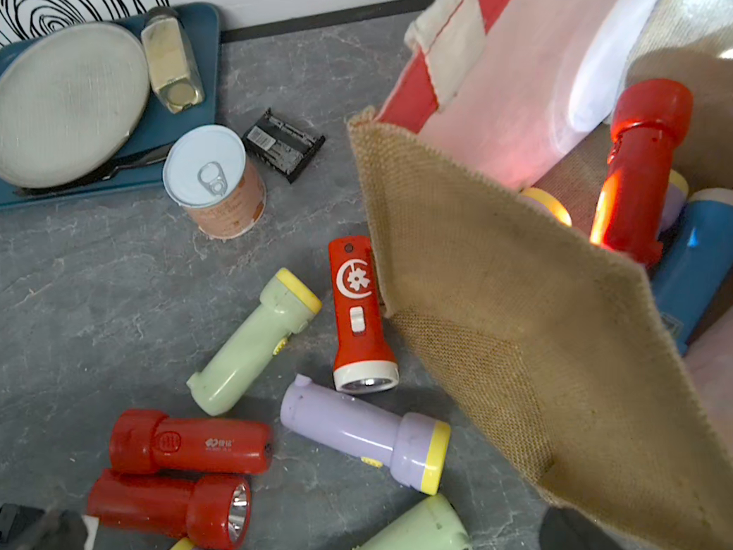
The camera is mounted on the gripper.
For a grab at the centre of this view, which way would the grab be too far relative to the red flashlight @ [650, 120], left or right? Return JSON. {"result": "left"}
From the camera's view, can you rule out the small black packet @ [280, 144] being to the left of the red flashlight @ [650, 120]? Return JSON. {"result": "no"}
